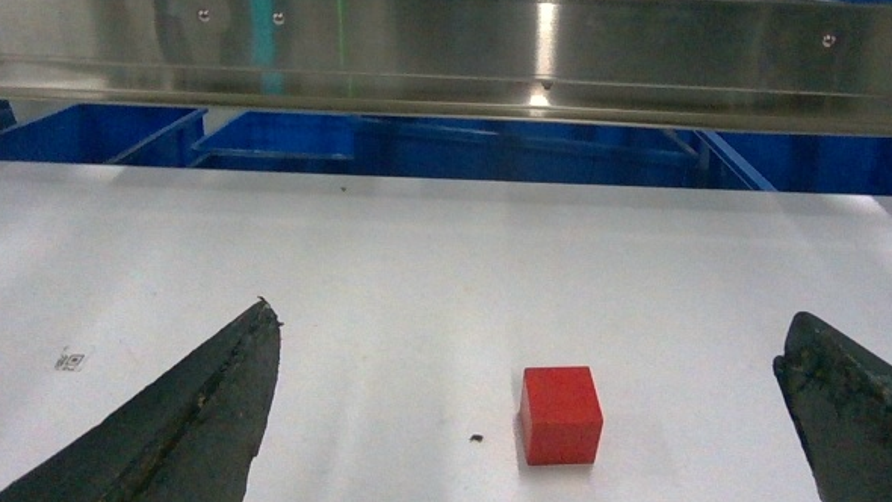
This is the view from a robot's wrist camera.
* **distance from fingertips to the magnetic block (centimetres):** 21.6
